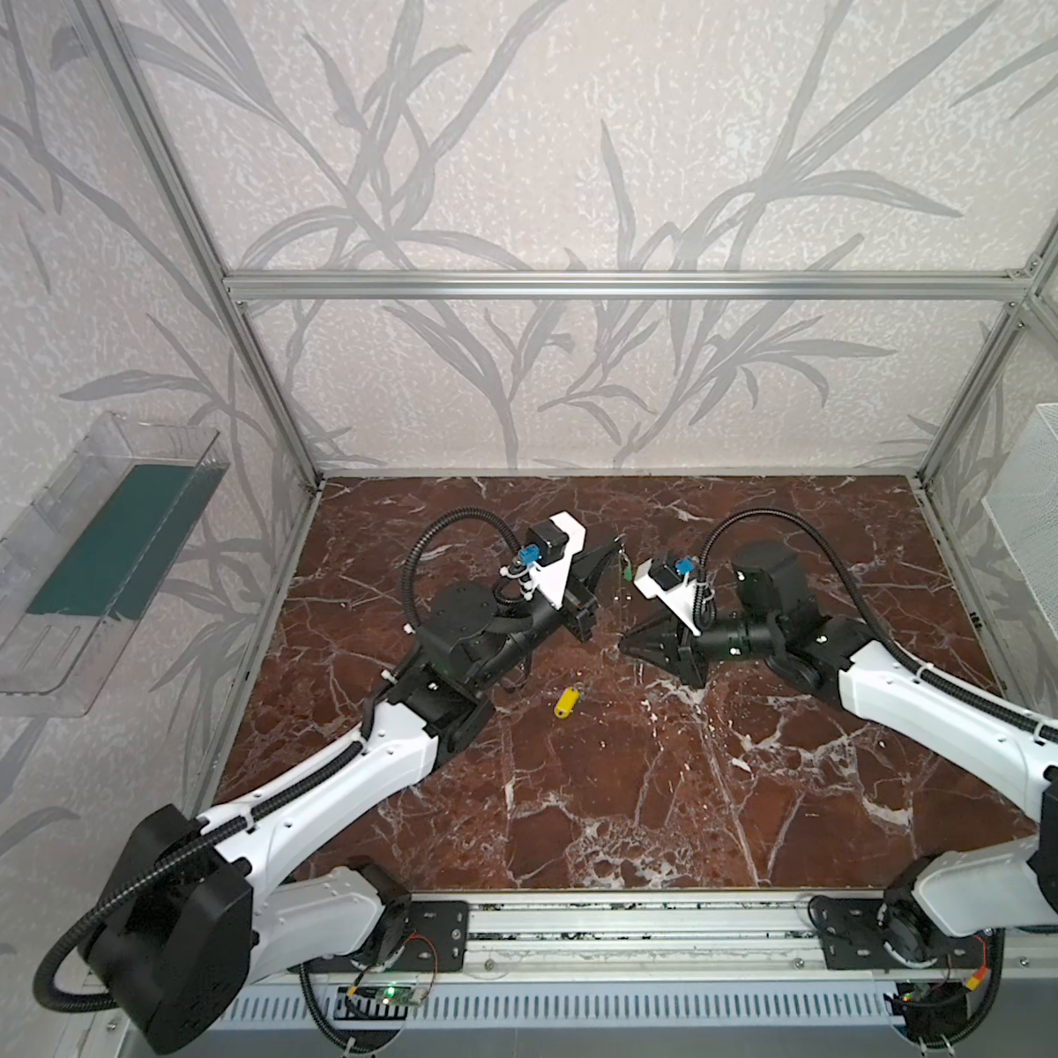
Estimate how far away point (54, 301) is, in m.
0.688
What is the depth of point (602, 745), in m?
0.907
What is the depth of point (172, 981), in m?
0.397
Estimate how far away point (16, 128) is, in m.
0.642
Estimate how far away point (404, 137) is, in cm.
83.1
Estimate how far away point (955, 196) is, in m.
0.893
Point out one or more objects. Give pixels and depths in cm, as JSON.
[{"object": "green circuit board", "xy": [397, 994], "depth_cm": 71.8}, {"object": "aluminium mounting rail", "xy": [564, 938], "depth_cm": 76.9}]
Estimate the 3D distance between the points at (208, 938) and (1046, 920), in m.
0.606
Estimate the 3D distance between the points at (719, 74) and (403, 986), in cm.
112.3
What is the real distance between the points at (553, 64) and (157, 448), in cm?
71.3
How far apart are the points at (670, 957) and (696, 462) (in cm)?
82.0
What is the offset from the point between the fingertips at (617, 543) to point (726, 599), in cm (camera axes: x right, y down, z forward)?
11.7, 6.1, 0.0
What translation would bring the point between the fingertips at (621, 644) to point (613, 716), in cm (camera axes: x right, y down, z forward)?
-0.4, 13.2, 16.4
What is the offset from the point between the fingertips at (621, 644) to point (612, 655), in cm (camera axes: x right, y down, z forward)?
-0.3, 5.6, 22.8
